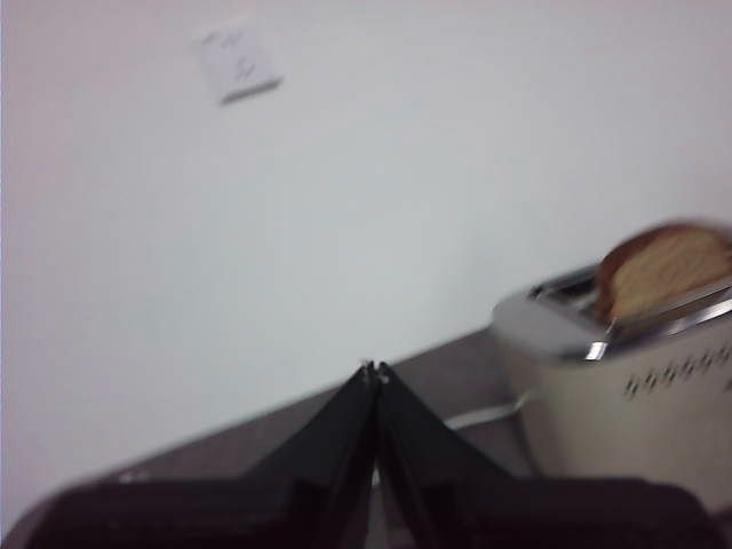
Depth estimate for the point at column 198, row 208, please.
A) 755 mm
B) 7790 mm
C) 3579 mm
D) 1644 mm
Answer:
A) 755 mm
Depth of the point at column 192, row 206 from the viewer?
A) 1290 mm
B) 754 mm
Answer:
B) 754 mm
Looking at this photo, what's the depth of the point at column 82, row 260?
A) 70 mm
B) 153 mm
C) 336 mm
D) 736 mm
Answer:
D) 736 mm
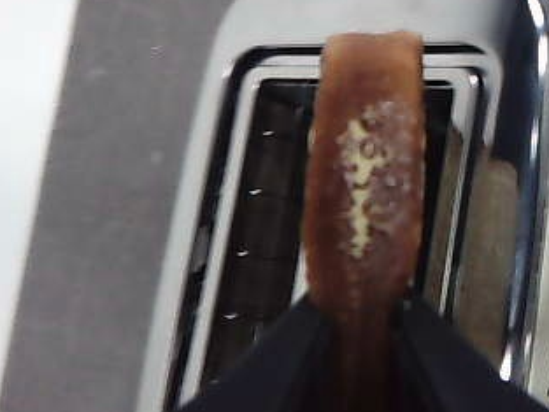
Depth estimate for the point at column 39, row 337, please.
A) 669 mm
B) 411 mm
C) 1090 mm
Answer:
A) 669 mm
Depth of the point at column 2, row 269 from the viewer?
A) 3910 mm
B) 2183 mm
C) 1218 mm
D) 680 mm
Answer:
D) 680 mm
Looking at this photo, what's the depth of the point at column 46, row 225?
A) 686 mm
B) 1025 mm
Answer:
A) 686 mm
